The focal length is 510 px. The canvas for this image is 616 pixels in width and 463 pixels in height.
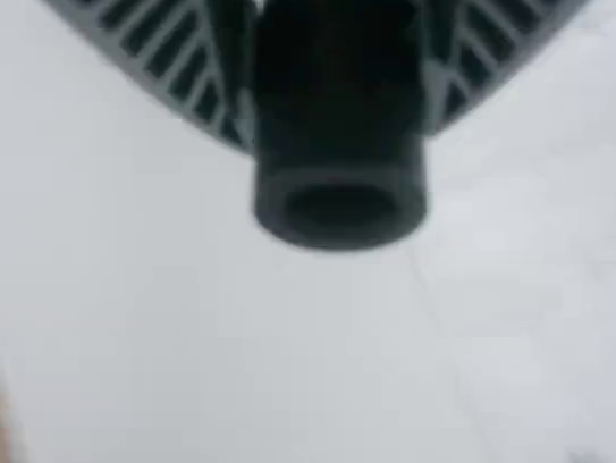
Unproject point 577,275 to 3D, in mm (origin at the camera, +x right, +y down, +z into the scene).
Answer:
(127, 21, 251)

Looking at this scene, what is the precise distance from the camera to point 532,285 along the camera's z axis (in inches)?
9.98

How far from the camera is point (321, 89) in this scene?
4.18 inches

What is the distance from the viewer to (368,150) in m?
0.104

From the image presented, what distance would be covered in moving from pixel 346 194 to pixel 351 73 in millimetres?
30

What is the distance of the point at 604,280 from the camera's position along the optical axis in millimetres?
250

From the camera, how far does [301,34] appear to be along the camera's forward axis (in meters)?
0.111

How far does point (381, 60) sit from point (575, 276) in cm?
19.0

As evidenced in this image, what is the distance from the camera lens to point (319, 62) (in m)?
0.108

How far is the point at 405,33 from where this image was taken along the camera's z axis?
11.3 cm

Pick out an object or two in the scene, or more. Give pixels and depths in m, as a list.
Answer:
- black plastic cylindrical sleeve (342,149): 0.103 m

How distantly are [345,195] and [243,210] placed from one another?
0.147 metres

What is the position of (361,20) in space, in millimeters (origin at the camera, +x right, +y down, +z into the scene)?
(11, -44, 109)

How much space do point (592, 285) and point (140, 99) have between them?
242 mm

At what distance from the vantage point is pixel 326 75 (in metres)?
0.107
